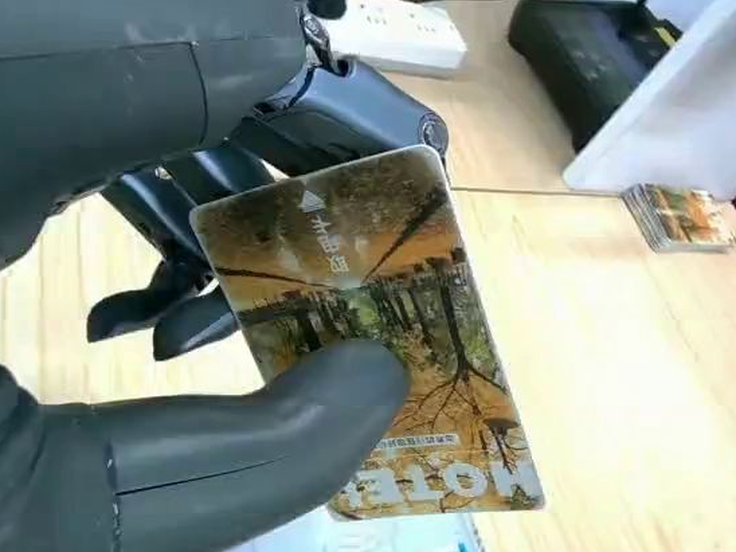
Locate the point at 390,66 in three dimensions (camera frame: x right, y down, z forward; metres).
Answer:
(0.017, -0.154, 0.424)

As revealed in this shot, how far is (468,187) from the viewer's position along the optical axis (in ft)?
1.274

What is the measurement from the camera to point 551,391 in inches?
12.37

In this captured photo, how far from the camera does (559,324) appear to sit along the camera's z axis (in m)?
0.347

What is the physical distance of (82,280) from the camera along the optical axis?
0.797 feet

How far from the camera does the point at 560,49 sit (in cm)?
48.3

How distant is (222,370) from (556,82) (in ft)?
1.279

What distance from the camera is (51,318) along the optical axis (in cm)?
23.0

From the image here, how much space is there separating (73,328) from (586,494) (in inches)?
9.83

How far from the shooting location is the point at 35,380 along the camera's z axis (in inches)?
8.48

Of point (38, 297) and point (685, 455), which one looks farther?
point (685, 455)

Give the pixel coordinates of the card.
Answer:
[372, 318]

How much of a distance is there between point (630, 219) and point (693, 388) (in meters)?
0.145

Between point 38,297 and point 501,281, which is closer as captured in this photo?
point 38,297

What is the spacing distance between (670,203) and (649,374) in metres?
0.169

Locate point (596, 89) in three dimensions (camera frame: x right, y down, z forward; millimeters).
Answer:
(185, -151, 453)

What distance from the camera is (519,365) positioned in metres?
0.315
